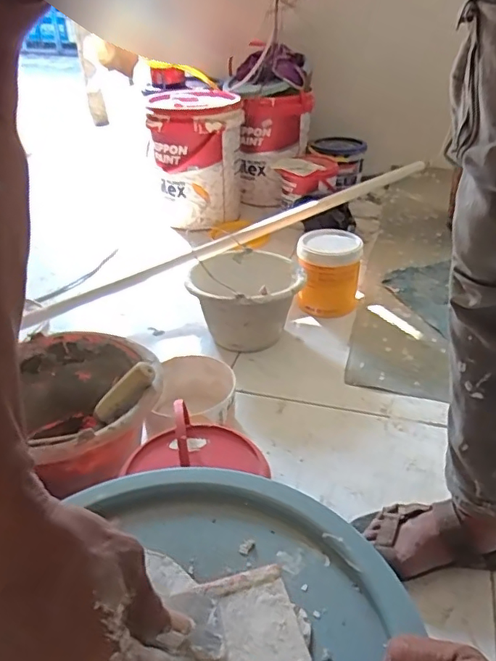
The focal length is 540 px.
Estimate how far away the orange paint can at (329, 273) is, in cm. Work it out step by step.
Edges: (329, 228), (329, 318)
Real span ≈ 22.2 cm
Apparent span = 318 - 228 = 90 px
Distance = focal length * real span / apparent span = 540 * 22.2 / 90 = 133.2 cm
